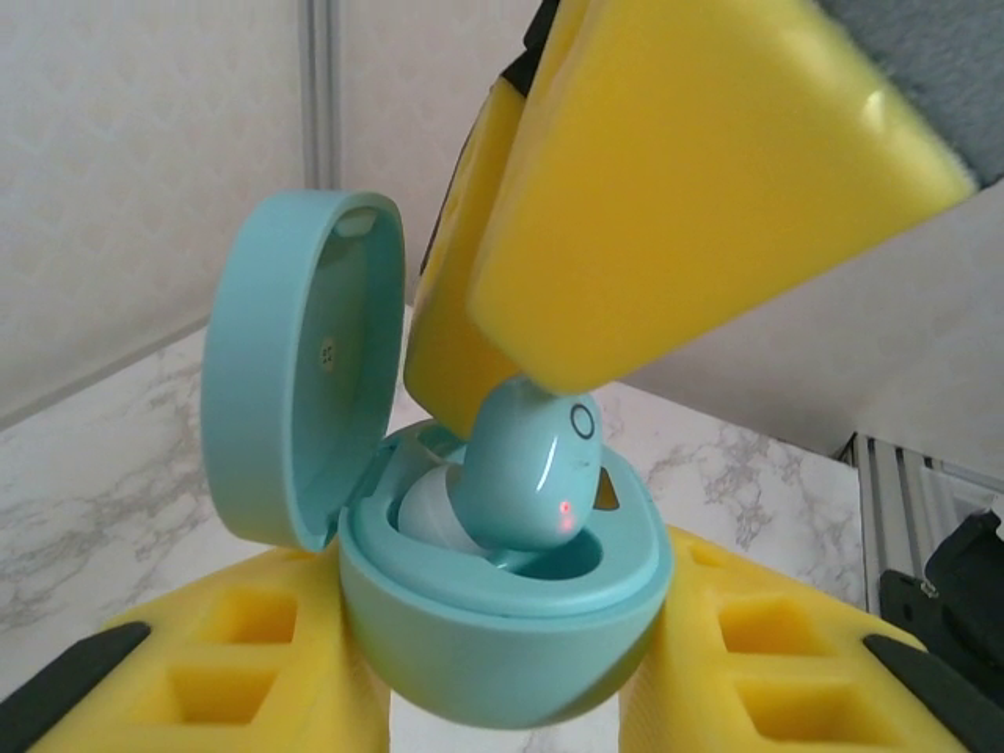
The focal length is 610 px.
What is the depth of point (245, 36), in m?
0.65
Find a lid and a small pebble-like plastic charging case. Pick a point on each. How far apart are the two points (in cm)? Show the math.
Lid: at (291, 461), depth ≈ 5.5 cm
Small pebble-like plastic charging case: at (510, 639), depth ≈ 5.5 cm
Difference across the image ≈ 2.5 cm
Depth difference = 5.5 - 5.5 = 0.0 cm
Distance = √(difference across the image² + depth difference²) = √(2.5² + 0.0²) = 2.5 cm
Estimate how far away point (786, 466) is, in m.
0.62
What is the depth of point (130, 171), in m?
0.58
